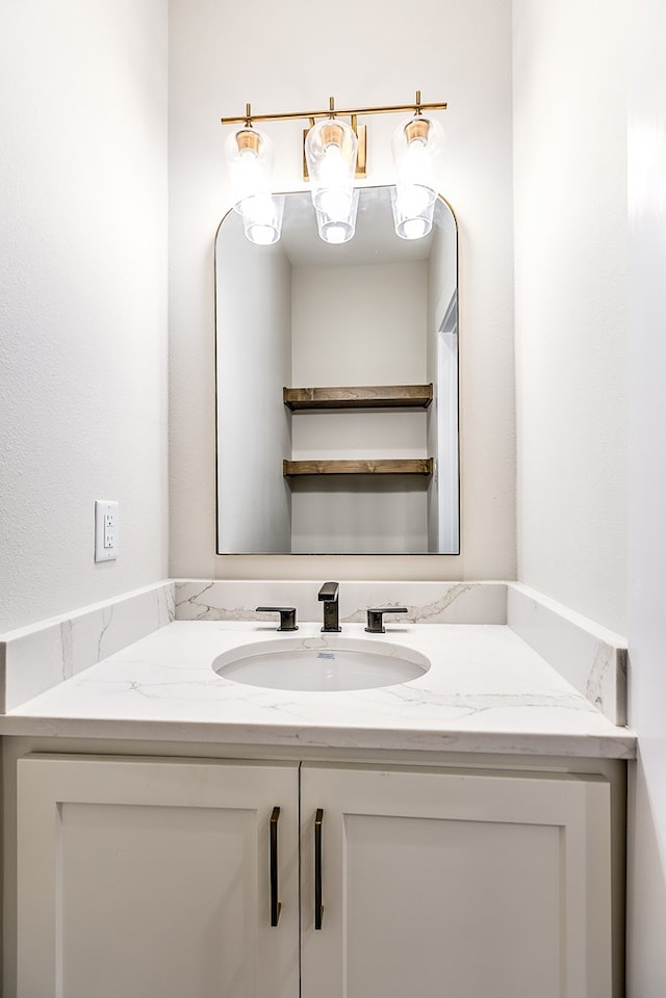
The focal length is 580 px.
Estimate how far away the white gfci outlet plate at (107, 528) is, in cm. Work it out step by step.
Edges: (106, 500), (106, 562)
Actual size ≈ 12.0 cm
Size in pixels = 562 − 500 = 62 px
Distance from the camera = focal length × actual size / size in pixels = 580 × 12.0 / 62 = 112.3 cm
